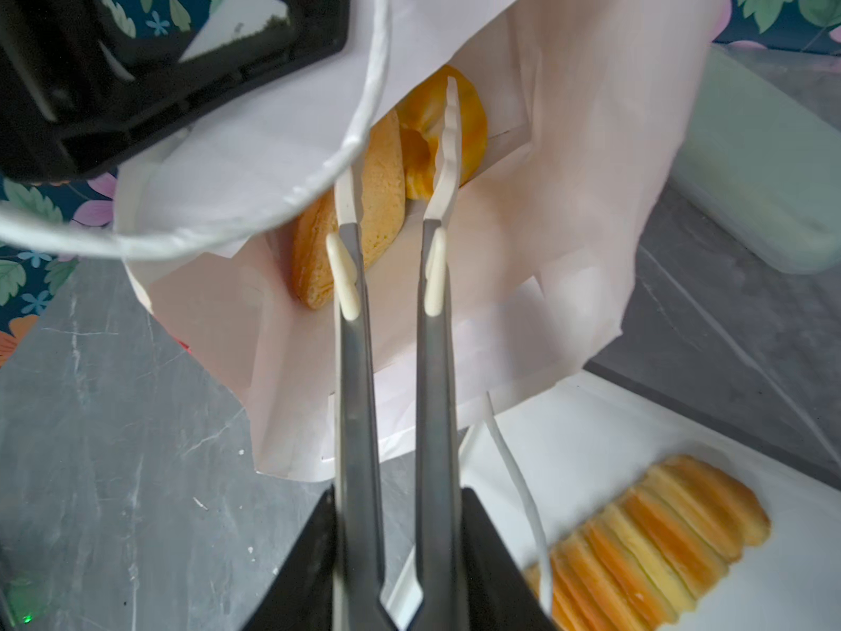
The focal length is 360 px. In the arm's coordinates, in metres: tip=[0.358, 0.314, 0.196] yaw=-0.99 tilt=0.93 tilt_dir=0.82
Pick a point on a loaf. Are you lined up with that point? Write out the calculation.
Loaf: pixel (645, 539)
Going straight down, the gripper lands at: (392, 506)
Offset right in the image ≈ 0.094 m
Offset up in the image ≈ -0.022 m
Image right, in the arm's axes = (cos(yaw), sin(yaw)) = (cos(-0.99), sin(-0.99)) = (0.549, -0.836)
Image up, in the arm's axes = (-sin(yaw), cos(yaw)) = (0.836, 0.549)
Move = offset right × image right + offset up × image up = 0.094 × (0.549, -0.836) + (-0.022) × (0.836, 0.549) = (0.033, -0.091) m
Goal = tip + move = (0.358, 0.314) + (0.033, -0.091) = (0.391, 0.223) m
Distance to move = √(0.033² + (-0.091)²) = 0.097 m
Lined up (within 0.02 m)? 0.097 ≥ 0.02, so no
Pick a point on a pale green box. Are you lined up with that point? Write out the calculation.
Pale green box: pixel (772, 177)
Going straight down, the gripper lands at: (392, 506)
Offset right in the image ≈ 0.209 m
Offset up in the image ≈ 0.167 m
Image right, in the arm's axes = (cos(yaw), sin(yaw)) = (cos(-0.99), sin(-0.99)) = (0.549, -0.836)
Image up, in the arm's axes = (-sin(yaw), cos(yaw)) = (0.836, 0.549)
Move = offset right × image right + offset up × image up = 0.209 × (0.549, -0.836) + 0.167 × (0.836, 0.549) = (0.254, -0.083) m
Goal = tip + move = (0.358, 0.314) + (0.254, -0.083) = (0.612, 0.231) m
Distance to move = √(0.254² + (-0.083)²) = 0.267 m
Lined up (within 0.02 m)? 0.267 ≥ 0.02, so no
